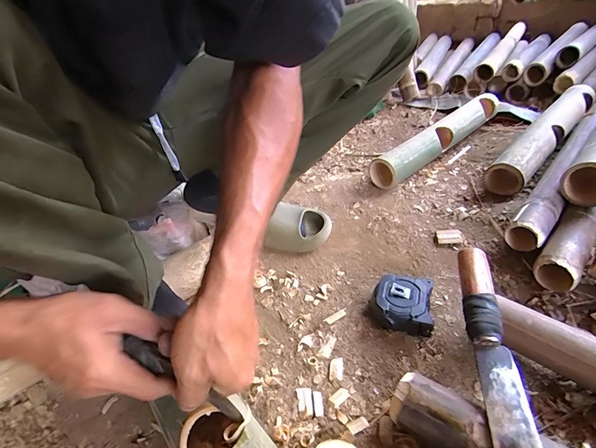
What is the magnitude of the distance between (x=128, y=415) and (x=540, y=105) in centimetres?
120.4

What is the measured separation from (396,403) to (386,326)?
11.3 cm

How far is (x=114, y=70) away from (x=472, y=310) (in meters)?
0.40

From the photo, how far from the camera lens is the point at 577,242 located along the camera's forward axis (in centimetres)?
43.5

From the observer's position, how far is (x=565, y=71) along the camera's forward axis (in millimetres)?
840

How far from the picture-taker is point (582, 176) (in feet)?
1.71

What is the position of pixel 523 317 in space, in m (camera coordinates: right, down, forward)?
(0.262, 0.109, 0.350)

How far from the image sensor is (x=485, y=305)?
1.120 feet

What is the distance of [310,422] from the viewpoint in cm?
35.7

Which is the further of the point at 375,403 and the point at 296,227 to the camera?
the point at 296,227

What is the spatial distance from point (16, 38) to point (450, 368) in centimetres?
47.0

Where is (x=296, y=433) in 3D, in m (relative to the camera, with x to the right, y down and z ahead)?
(-0.001, 0.232, 0.349)

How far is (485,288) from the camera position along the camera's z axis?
1.201 ft

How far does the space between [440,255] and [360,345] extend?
22.5cm

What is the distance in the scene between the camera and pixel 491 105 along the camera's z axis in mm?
859

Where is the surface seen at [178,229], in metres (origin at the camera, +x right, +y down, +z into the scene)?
(-0.194, 0.010, 0.555)

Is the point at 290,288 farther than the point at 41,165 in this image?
Yes

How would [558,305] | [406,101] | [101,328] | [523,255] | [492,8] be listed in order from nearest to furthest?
[101,328]
[558,305]
[523,255]
[406,101]
[492,8]

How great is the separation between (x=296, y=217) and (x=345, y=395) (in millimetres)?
327

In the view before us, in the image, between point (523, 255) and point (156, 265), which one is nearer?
point (156, 265)

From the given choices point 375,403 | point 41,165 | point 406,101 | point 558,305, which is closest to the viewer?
point 41,165

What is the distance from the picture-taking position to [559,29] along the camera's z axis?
1130 millimetres

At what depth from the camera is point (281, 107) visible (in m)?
0.30
